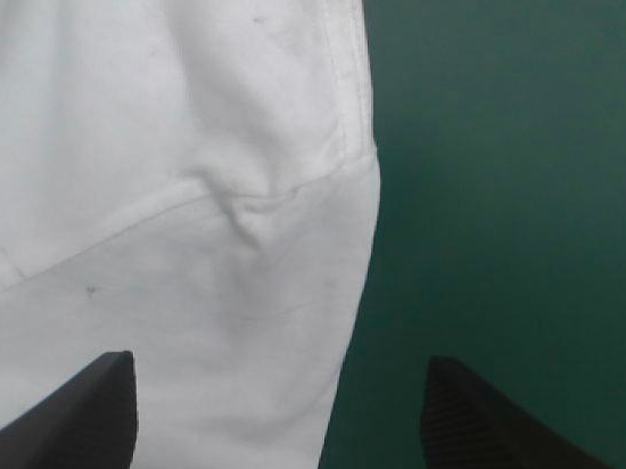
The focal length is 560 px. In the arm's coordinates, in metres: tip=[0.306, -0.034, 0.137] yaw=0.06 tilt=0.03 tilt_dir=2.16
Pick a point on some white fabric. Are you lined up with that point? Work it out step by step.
White fabric: pixel (145, 177)
Going straight down, the gripper lands at: (281, 281)
Gap right in the picture ≈ -0.042 m
Gap up in the picture ≈ 0.033 m
Picture right, in the arm's axes = (cos(yaw), sin(yaw)) = (cos(0.06), sin(0.06)) = (0.998, 0.060)
Picture up, in the arm's axes = (-sin(yaw), cos(yaw)) = (-0.060, 0.998)
Move = gap right × picture right + gap up × picture up = -0.042 × (0.998, 0.060) + 0.033 × (-0.060, 0.998) = (-0.044, 0.030) m
New position = tip + move = (0.306, -0.034) + (-0.044, 0.030) = (0.262, -0.004) m
Distance to move = √((-0.044)² + 0.030²) = 0.053 m
Lined up (within 0.02 m)? 0.053 ≥ 0.02, so no
